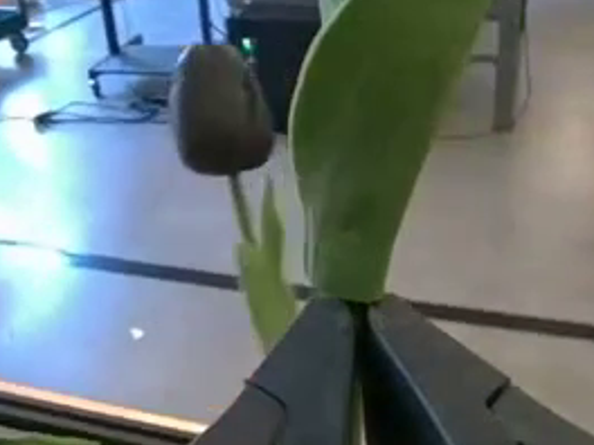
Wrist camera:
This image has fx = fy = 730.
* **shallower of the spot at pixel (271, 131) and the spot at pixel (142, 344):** spot at pixel (271, 131)
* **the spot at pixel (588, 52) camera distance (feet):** 13
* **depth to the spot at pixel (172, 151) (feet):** 10
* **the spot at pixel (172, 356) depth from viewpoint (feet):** 6
